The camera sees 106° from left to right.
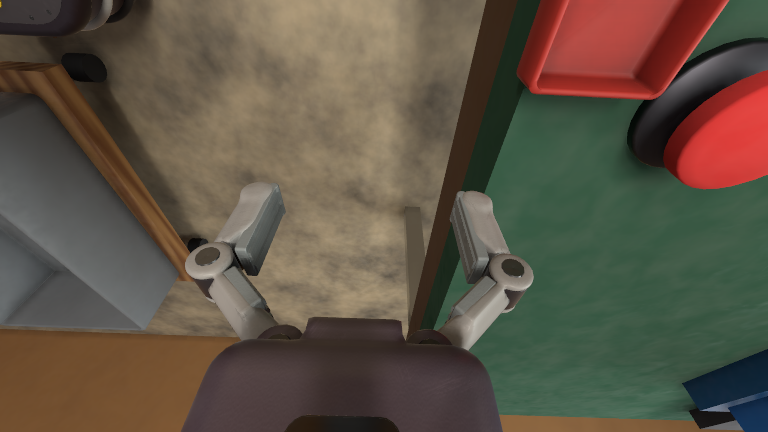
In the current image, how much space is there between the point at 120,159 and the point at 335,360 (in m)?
1.272

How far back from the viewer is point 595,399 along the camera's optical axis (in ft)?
2.349

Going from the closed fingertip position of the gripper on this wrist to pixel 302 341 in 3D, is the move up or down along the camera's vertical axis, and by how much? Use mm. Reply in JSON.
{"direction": "down", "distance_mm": 33}

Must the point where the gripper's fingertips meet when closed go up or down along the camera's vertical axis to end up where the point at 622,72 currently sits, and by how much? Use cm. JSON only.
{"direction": "up", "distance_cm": 8.5}

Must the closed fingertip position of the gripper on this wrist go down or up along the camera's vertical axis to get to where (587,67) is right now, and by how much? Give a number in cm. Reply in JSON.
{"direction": "up", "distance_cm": 8.7}

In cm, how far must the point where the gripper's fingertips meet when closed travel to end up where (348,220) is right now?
129.2

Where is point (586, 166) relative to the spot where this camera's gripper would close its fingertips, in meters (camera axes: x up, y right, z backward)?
(0.034, 0.174, -0.119)

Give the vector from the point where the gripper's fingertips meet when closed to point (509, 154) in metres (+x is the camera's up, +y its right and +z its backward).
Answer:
(0.043, 0.107, -0.112)

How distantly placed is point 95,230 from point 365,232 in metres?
0.992

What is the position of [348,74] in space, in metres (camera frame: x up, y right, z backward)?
(0.456, -0.114, -0.931)

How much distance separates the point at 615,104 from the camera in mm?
202

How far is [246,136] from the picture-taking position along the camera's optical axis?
3.585ft

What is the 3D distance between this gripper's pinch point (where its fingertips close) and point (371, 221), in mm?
1285

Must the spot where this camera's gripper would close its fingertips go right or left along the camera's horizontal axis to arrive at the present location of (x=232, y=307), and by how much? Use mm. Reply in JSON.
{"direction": "left", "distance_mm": 34}

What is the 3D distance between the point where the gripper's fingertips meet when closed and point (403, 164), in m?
1.072

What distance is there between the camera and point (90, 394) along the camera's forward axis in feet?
6.751

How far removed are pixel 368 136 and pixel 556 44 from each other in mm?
944

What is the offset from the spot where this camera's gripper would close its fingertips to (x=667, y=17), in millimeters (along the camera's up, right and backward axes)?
(106, 167, -44)

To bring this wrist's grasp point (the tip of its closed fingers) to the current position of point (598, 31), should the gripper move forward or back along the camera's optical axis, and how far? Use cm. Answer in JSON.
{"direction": "forward", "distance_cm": 5.0}

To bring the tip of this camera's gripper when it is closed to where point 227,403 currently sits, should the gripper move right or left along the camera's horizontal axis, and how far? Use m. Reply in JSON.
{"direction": "left", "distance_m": 0.020}
